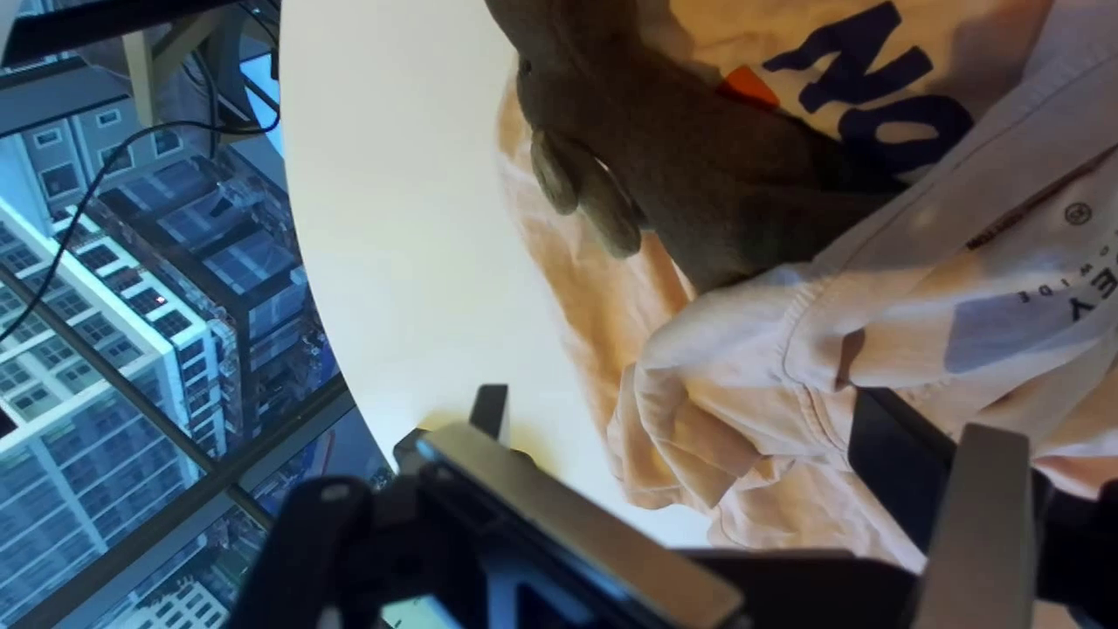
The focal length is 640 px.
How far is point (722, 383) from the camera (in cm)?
24.4
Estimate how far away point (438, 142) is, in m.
0.333
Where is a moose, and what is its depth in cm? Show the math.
Location: (680, 139)
Edge pixels: (600, 236), (704, 81)
Span in pixels = sqrt((704 - 600)^2 + (236 - 81)^2) = 187 px
Real span: about 6.7 cm
Distance = focal length * real span / span in pixels = 640 * 6.7 / 187 = 22.9 cm
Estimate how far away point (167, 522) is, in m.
1.500
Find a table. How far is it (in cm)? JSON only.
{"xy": [402, 244], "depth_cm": 40.2}
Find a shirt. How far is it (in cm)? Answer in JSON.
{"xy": [603, 324], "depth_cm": 33.0}
